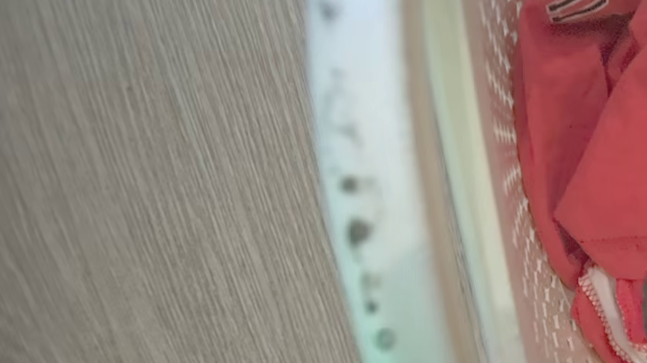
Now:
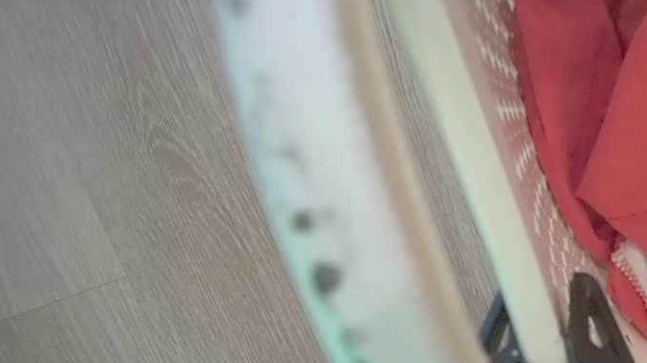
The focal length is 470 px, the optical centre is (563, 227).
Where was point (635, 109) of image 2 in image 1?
moved
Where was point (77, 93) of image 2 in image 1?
out of view
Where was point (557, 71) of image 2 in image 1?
moved
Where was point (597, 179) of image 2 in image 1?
moved
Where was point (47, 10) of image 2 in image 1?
out of view
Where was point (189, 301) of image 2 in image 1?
out of view
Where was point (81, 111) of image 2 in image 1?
out of view
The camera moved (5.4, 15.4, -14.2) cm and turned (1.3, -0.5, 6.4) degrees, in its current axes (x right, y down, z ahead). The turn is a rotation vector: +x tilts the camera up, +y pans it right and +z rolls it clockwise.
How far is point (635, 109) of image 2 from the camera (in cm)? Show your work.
Match in image 1: it moved, so can't triangulate
Estimated depth ≈ 14.0 cm
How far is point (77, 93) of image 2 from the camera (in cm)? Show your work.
Match in image 1: out of view, so can't triangulate
Estimated depth ≈ 33.1 cm
